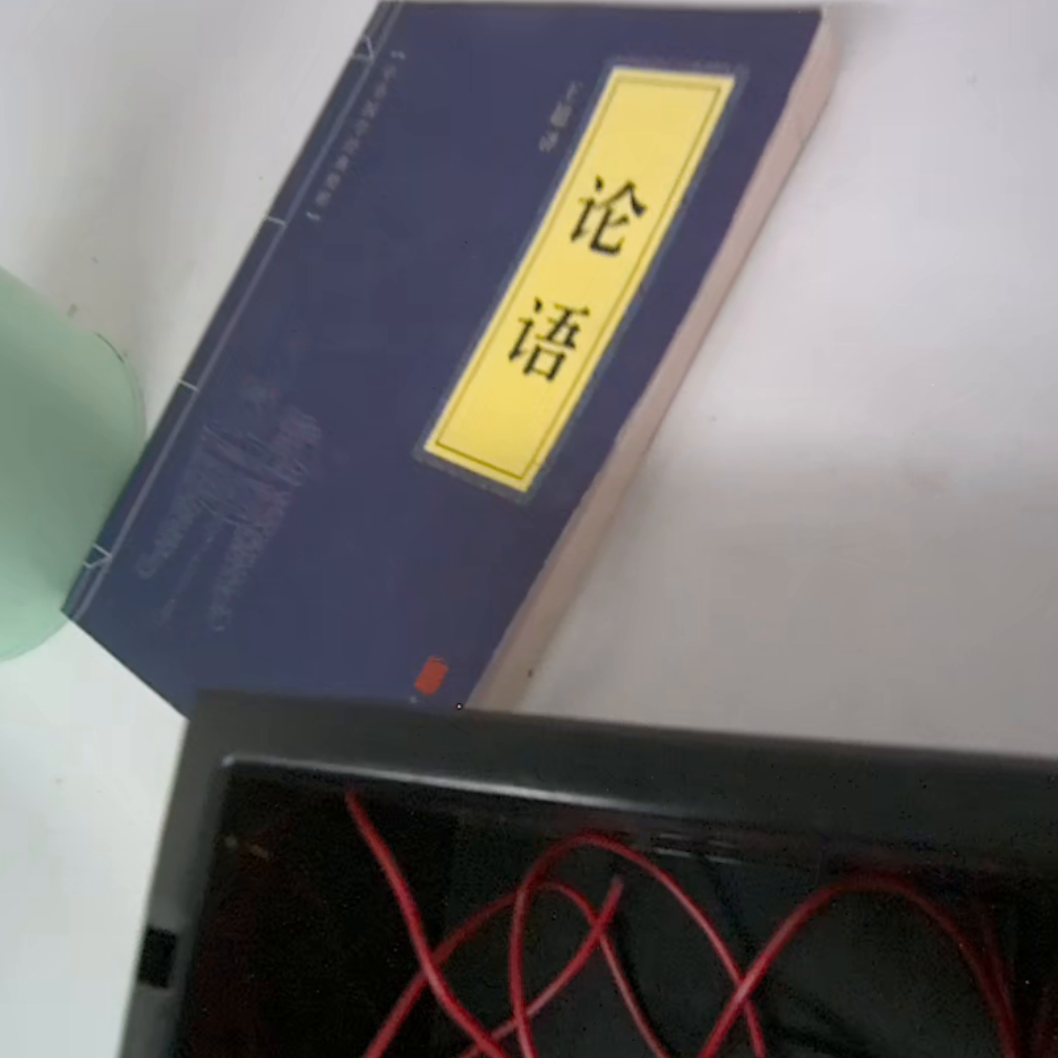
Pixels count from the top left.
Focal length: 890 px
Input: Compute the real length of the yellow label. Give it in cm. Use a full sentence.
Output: The overall length of the yellow label works out to 9.2 cm.
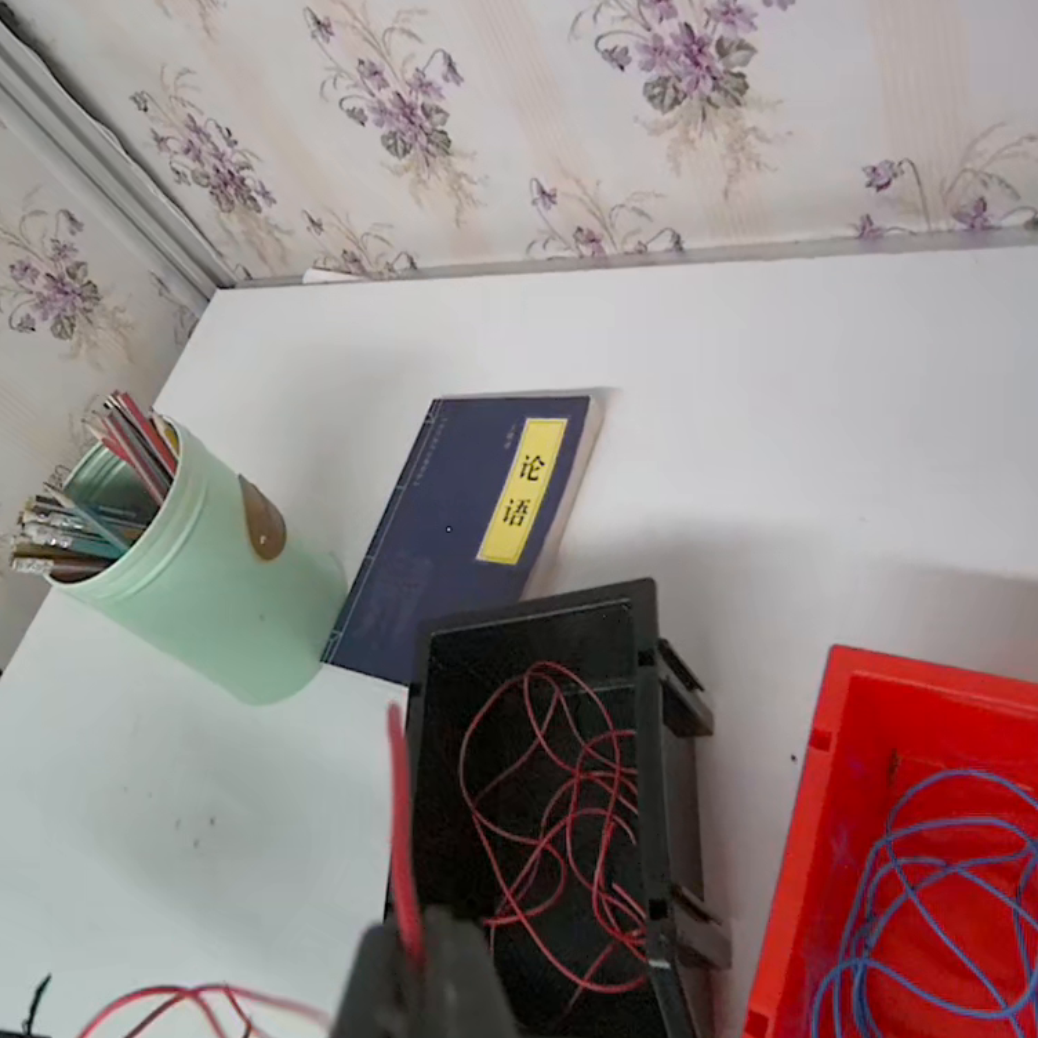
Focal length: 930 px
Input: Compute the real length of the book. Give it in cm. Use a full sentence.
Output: The overall length of the book works out to 18.4 cm.
